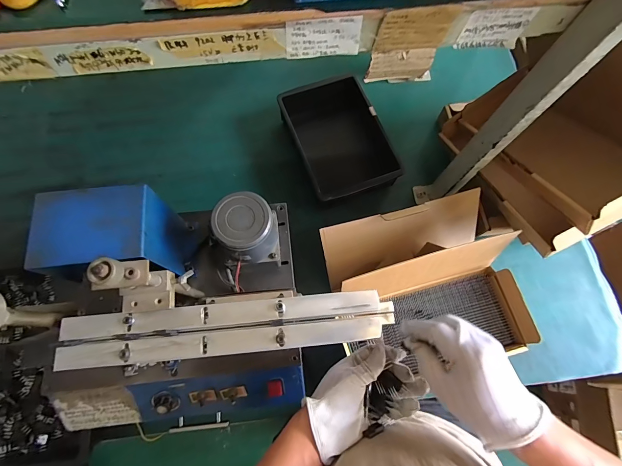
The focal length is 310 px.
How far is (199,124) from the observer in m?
0.836

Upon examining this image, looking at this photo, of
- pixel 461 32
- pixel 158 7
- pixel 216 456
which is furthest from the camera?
pixel 216 456

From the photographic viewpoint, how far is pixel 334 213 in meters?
0.743

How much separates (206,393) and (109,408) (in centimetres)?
14.5

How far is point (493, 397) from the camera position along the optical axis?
287 millimetres

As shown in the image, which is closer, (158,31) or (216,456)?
(158,31)

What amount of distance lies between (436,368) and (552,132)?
58.2 cm

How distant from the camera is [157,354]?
33.9 cm

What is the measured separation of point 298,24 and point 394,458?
464 mm

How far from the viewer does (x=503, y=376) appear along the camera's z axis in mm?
299

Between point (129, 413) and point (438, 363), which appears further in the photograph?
point (129, 413)

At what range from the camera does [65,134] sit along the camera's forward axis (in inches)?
32.79

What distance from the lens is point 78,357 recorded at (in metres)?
0.337

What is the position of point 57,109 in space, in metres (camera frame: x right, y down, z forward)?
(-0.696, -0.338, 0.856)

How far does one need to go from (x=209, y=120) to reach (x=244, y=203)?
0.551 metres

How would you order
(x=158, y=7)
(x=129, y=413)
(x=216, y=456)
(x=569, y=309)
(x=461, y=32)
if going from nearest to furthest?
(x=158, y=7) → (x=461, y=32) → (x=129, y=413) → (x=569, y=309) → (x=216, y=456)

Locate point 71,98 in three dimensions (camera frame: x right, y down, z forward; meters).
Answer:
(-0.666, -0.374, 0.866)

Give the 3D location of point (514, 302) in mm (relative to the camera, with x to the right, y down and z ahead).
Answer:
(398, 138, 617)

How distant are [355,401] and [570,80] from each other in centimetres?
47.2

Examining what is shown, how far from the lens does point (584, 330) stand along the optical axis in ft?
2.204

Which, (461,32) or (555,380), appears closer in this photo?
(461,32)

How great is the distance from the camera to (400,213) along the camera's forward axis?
585mm

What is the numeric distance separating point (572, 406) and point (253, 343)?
1.372m
